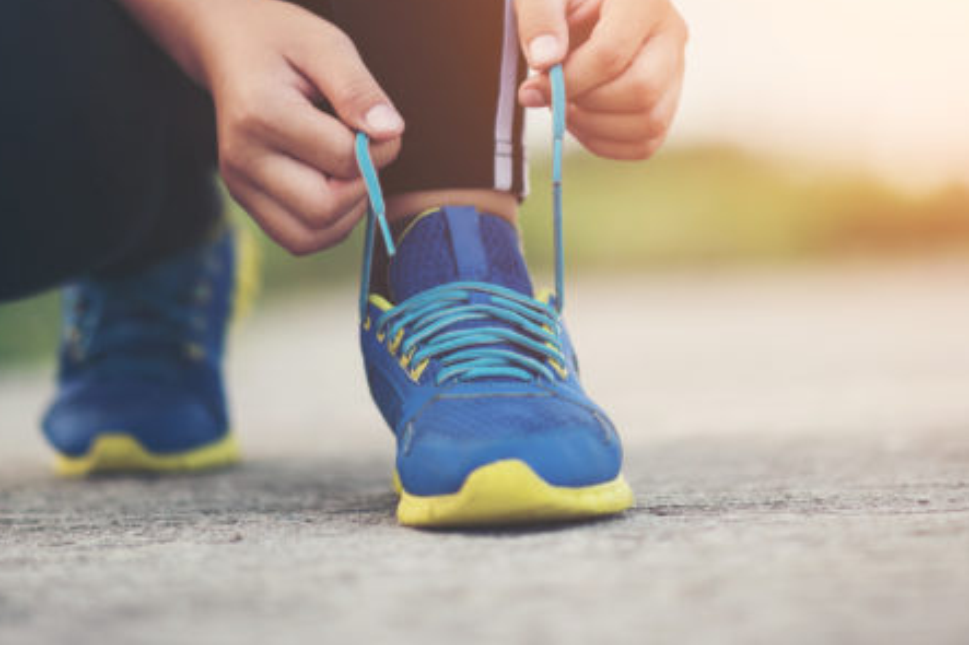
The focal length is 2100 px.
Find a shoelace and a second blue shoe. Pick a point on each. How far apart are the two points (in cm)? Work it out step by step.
Shoelace: pixel (473, 305), depth ≈ 88.8 cm
Second blue shoe: pixel (152, 364), depth ≈ 115.7 cm
Difference in the image plane ≈ 19.1 cm
Depth difference = 115.7 − 88.8 = 26.9 cm
Total distance = √(difference in the image plane² + depth difference²) = √(19.1² + 26.9²) = 33.0 cm
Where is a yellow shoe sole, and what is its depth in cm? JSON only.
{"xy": [512, 499], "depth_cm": 80.9}
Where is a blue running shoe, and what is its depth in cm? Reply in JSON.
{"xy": [482, 372], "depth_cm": 86.3}
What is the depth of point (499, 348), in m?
0.88
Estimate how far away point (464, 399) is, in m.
0.85
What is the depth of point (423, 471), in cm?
83.0
